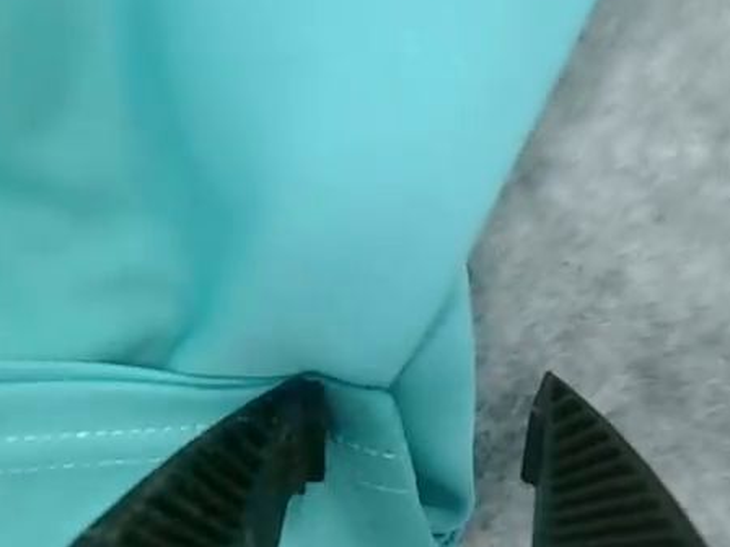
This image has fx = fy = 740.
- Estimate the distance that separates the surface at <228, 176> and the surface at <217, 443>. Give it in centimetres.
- 4.0 cm
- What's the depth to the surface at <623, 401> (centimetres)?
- 13.3 cm
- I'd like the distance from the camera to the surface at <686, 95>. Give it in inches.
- 4.3 in
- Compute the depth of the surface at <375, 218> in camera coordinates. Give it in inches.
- 4.4 in
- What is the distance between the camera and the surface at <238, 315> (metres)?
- 0.120 m
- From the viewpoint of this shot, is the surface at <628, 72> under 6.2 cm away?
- Nope
